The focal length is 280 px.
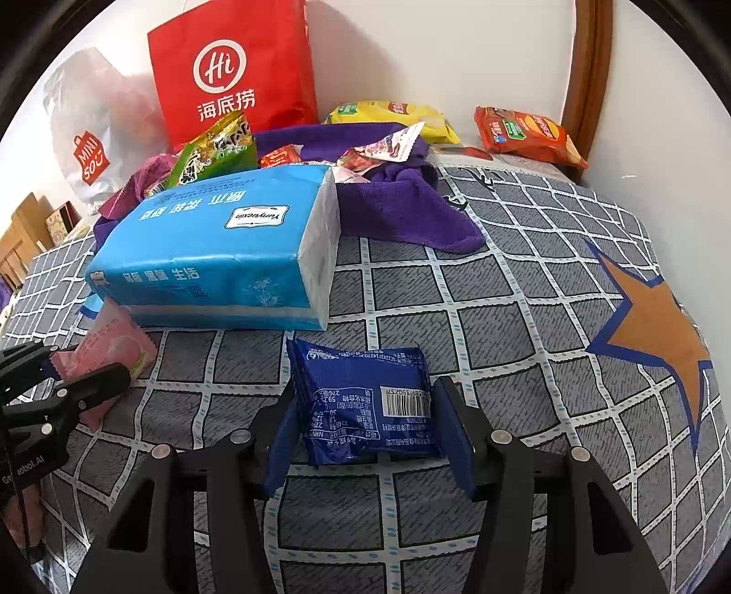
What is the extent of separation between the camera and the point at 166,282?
109mm

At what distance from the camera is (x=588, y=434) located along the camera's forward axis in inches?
3.63

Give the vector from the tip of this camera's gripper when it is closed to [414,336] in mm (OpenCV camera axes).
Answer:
(20, -24, 8)

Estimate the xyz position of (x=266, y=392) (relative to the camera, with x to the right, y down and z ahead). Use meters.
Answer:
(-0.049, 0.038, 0.121)

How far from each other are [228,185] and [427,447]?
162 mm

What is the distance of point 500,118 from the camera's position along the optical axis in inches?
13.04

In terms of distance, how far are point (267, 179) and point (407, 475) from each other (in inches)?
6.10

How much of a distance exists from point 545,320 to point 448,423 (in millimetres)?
94

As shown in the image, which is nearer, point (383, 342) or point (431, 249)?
point (383, 342)

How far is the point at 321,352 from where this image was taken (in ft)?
0.349

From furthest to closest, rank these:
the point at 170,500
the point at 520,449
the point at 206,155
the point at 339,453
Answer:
the point at 206,155, the point at 339,453, the point at 520,449, the point at 170,500

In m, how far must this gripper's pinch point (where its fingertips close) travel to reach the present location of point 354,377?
0.029

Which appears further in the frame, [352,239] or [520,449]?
[352,239]

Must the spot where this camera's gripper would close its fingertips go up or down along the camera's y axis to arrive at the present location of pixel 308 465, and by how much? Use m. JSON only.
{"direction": "down", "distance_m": 0.026}

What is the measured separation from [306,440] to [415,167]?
0.604ft

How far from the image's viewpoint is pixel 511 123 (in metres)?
0.327

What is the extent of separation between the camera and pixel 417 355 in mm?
121

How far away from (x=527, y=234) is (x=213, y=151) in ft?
0.842

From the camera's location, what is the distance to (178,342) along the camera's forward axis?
0.454ft

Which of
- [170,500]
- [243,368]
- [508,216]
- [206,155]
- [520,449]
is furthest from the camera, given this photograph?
[508,216]

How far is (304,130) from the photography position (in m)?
0.303

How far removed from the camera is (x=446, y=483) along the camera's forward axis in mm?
93

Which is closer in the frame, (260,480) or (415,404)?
(260,480)

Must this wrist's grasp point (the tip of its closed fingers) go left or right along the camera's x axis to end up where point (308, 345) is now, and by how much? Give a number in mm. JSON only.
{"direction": "left", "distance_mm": 25}

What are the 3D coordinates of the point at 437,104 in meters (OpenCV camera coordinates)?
(0.112, -0.351, 0.375)

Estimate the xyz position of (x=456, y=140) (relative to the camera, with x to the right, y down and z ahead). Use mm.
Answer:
(116, -232, 321)

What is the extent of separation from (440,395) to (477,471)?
0.128 feet
